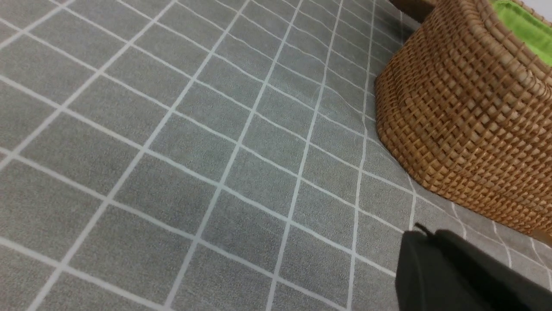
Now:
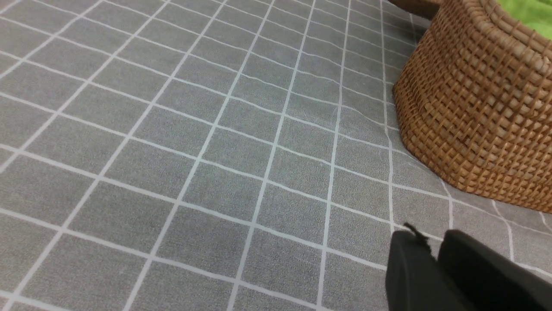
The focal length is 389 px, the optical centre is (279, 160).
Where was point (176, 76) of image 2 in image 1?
[159, 20]
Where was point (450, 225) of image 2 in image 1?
[411, 219]
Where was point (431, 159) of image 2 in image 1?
[401, 153]
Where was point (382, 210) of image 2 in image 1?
[349, 194]
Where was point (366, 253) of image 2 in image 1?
[328, 232]
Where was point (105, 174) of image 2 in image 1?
[68, 106]
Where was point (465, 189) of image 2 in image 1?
[429, 187]
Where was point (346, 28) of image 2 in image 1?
[338, 12]
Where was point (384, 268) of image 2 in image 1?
[343, 249]
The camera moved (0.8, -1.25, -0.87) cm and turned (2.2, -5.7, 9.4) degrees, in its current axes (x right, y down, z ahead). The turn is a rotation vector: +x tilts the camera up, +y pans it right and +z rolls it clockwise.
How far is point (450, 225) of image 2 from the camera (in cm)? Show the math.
In image 1: (411, 219)
Lens distortion: small
Without the rotation = (411, 219) rotated by (-2.2, 5.7, -9.4) degrees = (466, 210)
Parallax in x = 466 - 450 = 16 px
Pixels from centre = 466 - 279 = 187 px
Depth = (focal length × move right - pixels from centre × move ahead) / parallax = (389 × 0.8 - 187 × (-0.87)) / 16 = (311.2 - (-162.69)) / 16 = 473.89 / 16 = 29.6 cm
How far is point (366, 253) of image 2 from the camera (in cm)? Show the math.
In image 1: (328, 232)
Lens distortion: small
Without the rotation = (328, 232) rotated by (-2.2, 5.7, -9.4) degrees = (381, 237)
Parallax in y = 237 - 253 = -16 px
Pixels from centre = 237 - 160 = 77 px
Depth = (focal length × move down - pixels from centre × move ahead) / parallax = (389 × (-1.25) - 77 × (-0.87)) / (-16) = (-486.25 - (-66.99)) / (-16) = -419.26 / (-16) = 26.2 cm
